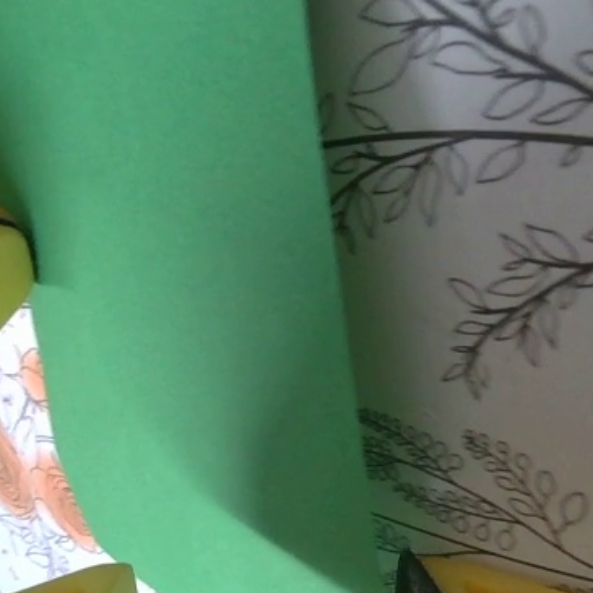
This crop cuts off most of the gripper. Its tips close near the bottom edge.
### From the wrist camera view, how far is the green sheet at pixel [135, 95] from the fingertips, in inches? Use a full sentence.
The Euclidean distance from the gripper fingertips to the green sheet at pixel [135, 95] is 3.0 inches.

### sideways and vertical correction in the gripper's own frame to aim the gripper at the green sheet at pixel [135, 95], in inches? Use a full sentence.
Aligning the claw with the green sheet at pixel [135, 95] in the end effector's frame takes 0.8 inches to the left and 2.6 inches up.

